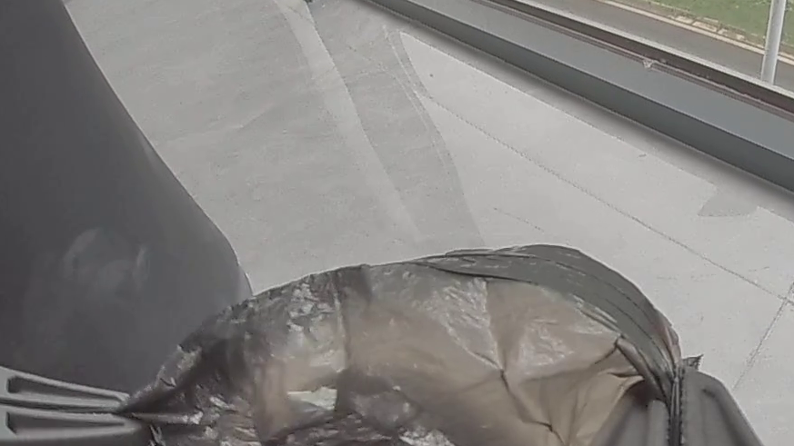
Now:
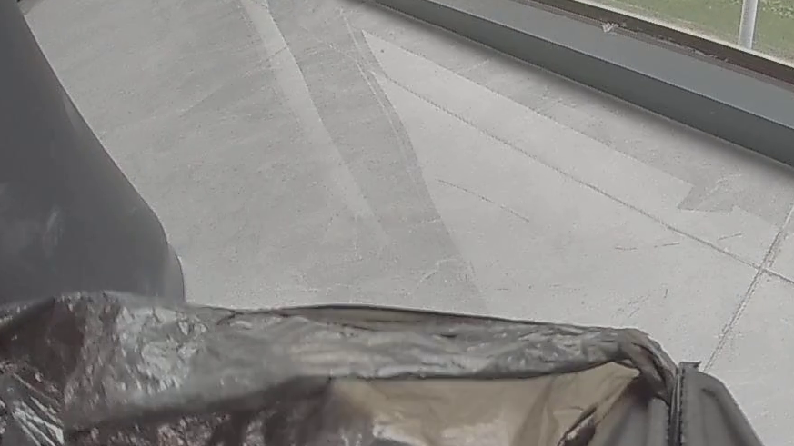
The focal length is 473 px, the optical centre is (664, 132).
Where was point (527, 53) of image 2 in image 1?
[570, 84]
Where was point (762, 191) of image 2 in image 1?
[788, 225]
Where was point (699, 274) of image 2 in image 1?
[729, 303]
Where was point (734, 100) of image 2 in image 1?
[764, 140]
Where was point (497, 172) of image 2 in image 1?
[546, 201]
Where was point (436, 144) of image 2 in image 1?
[487, 173]
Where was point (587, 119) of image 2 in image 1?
[627, 151]
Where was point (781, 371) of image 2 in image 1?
out of view
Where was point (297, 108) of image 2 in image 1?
[351, 131]
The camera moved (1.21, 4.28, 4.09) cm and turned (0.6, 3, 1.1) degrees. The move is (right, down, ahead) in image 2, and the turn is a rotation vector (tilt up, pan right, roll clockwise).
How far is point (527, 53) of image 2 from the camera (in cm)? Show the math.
Match in image 1: (570, 84)
Lens distortion: small
Corrected for the turn = (570, 84) rotated by (-0.6, -3, -1.1) degrees = (543, 91)
Shift in y = 91 - 53 = 38 px
Pixels from centre = 91 - 132 = -41 px
Depth = (focal length × move down - pixels from centre × move ahead) / shift = (473 × 4.28 - (-41) × 4.09) / 38 = (2024.44 - (-167.69)) / 38 = 2192.13 / 38 = 57.7 cm
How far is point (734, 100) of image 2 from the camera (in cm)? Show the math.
Match in image 1: (764, 140)
Lens distortion: small
Corrected for the turn = (764, 140) rotated by (-0.6, -3, -1.1) degrees = (739, 143)
Shift in y = 143 - 100 = 43 px
Pixels from centre = 143 - 132 = 11 px
Depth = (focal length × move down - pixels from centre × move ahead) / shift = (473 × 4.28 - 11 × 4.09) / 43 = (2024.44 - 44.99) / 43 = 1979.45 / 43 = 46.0 cm
